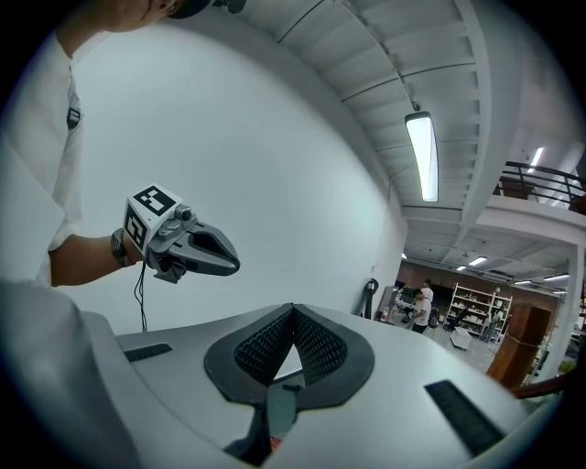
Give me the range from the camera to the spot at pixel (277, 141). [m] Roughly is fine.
Maybe 0.63 m.

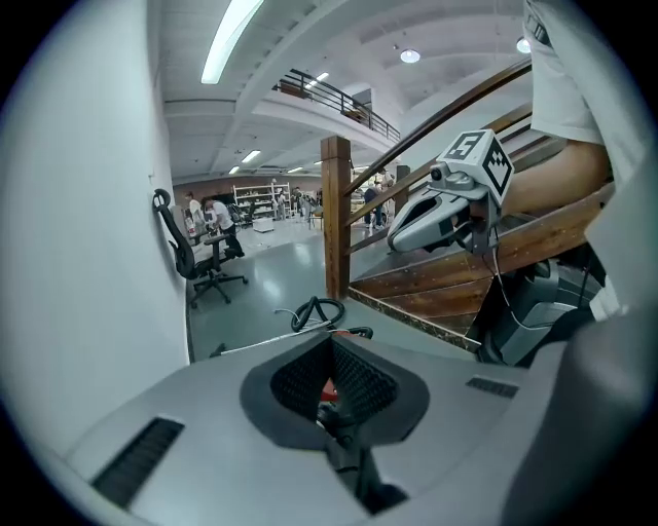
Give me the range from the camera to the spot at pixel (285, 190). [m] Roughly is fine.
Maybe 5.46 m.

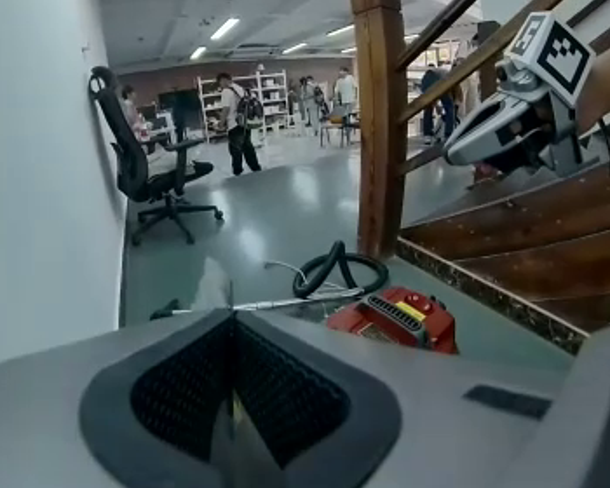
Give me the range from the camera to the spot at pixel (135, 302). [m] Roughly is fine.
Maybe 1.06 m.

